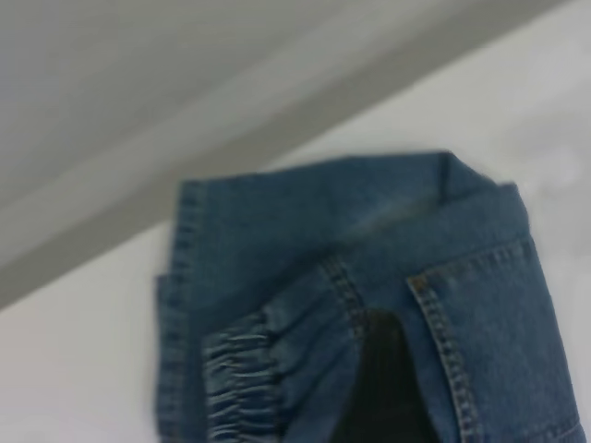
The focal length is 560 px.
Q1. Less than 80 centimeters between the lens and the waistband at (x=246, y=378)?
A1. Yes

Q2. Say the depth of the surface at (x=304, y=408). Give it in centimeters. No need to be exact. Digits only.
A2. 38

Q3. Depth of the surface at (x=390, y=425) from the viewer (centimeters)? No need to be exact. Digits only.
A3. 8

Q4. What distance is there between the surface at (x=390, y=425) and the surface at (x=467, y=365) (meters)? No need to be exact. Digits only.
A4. 0.31

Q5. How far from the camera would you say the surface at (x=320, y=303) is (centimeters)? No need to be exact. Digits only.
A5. 40

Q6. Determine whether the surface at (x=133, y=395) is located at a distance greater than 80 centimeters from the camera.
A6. No

